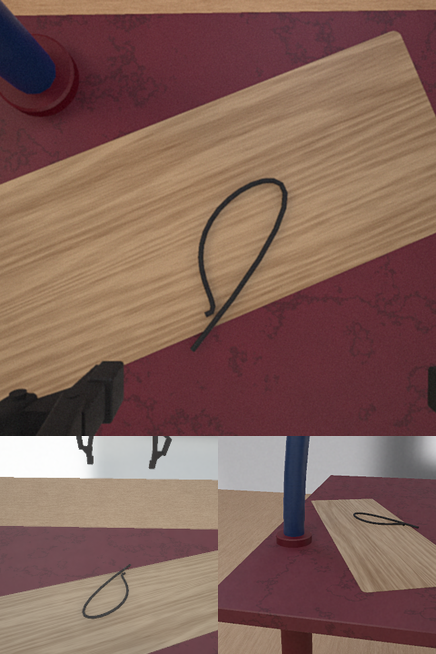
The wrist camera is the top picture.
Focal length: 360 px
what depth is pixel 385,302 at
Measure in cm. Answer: 43.2cm
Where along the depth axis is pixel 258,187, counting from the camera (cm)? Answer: 43.0cm
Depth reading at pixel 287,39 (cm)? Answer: 43.9cm
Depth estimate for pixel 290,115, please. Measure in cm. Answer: 43.5cm
